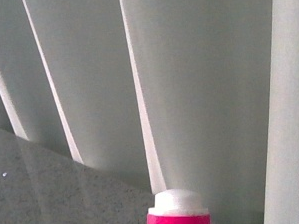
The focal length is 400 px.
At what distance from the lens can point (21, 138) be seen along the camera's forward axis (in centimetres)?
62.9

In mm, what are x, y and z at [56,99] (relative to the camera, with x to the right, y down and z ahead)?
(-112, -14, 480)

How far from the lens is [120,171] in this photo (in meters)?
0.510

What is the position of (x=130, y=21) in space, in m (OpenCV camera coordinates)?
(-0.016, -0.073, 0.335)

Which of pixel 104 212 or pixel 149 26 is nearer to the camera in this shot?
pixel 149 26

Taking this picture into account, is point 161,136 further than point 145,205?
No

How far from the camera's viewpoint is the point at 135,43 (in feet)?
1.130

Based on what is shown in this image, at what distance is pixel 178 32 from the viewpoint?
339 mm

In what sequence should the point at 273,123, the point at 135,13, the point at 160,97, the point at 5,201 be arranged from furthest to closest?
the point at 5,201 > the point at 160,97 > the point at 135,13 > the point at 273,123

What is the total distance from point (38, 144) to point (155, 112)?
0.298 metres

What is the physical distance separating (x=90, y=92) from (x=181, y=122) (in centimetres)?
13.0

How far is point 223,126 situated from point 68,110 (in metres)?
0.191

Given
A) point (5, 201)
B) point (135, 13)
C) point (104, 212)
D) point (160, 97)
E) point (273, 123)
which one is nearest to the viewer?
point (273, 123)

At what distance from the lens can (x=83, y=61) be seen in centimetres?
43.8

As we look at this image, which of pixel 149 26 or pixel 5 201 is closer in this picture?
pixel 149 26

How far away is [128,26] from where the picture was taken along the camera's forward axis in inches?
13.35

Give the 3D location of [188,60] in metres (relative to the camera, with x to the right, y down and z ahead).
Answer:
(0.033, -0.043, 0.350)

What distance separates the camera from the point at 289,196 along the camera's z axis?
0.308m

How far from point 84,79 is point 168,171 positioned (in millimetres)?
141

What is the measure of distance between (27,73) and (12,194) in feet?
0.545

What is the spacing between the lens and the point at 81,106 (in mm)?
468

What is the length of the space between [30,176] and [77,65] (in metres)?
0.178

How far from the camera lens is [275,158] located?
0.299m
